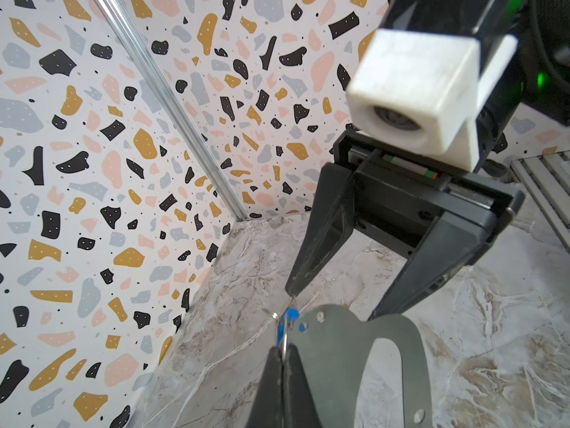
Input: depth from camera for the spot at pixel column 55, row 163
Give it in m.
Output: 0.423 metres
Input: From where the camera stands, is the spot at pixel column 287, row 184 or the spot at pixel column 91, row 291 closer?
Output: the spot at pixel column 91, row 291
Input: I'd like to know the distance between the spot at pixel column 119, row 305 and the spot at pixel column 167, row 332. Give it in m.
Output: 0.137 metres
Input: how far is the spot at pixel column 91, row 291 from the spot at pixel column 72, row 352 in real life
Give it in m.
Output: 0.097 metres
